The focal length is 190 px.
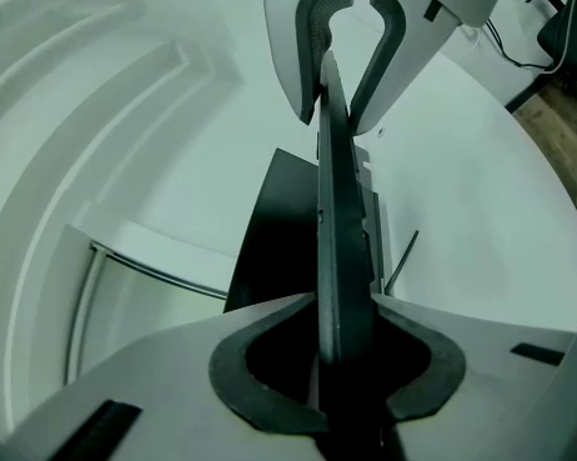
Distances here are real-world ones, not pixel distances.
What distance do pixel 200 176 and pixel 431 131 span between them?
881mm

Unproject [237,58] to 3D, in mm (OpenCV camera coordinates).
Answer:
(-324, -901, 788)

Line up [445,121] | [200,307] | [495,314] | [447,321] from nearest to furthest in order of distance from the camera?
[447,321], [495,314], [445,121], [200,307]

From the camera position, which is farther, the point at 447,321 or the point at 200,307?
the point at 200,307

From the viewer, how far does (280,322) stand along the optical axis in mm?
86

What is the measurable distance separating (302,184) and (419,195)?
1.330 feet

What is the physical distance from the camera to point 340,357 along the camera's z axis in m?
0.069

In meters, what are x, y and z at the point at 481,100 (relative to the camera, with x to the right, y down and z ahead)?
(0.575, -0.392, 0.304)

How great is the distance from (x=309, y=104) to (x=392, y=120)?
0.967 m

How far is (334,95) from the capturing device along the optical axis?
10.8cm

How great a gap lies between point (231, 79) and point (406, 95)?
98.1 cm

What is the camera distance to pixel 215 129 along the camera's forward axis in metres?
0.757

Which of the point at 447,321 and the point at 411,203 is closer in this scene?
the point at 447,321

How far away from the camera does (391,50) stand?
2.69 inches

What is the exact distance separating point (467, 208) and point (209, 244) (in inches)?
30.05

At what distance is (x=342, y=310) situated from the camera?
7.6cm

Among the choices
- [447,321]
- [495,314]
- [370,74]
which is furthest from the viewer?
[495,314]

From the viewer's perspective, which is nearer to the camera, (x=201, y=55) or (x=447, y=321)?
(x=447, y=321)

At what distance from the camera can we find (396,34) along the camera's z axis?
0.199ft

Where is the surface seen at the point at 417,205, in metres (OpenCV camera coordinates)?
(0.428, -0.076, 0.532)

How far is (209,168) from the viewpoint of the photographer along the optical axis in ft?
2.273

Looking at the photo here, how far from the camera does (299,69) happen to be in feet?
0.303

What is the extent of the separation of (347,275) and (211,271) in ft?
1.857
